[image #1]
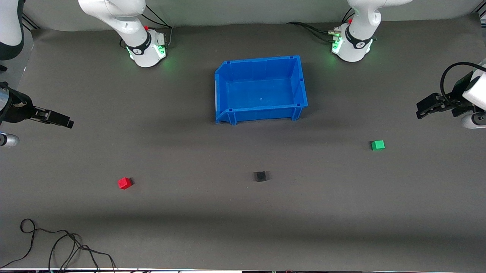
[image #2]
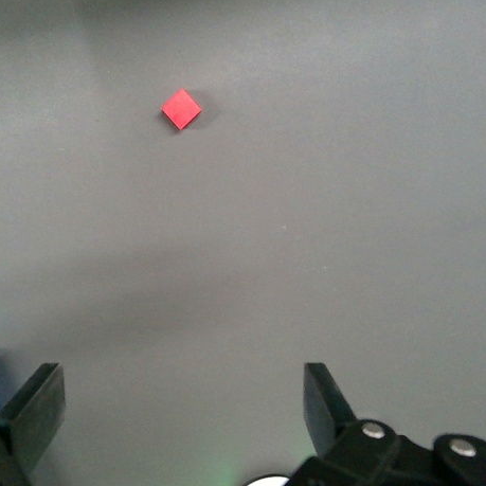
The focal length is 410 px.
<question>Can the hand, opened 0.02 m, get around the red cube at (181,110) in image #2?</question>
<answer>no</answer>
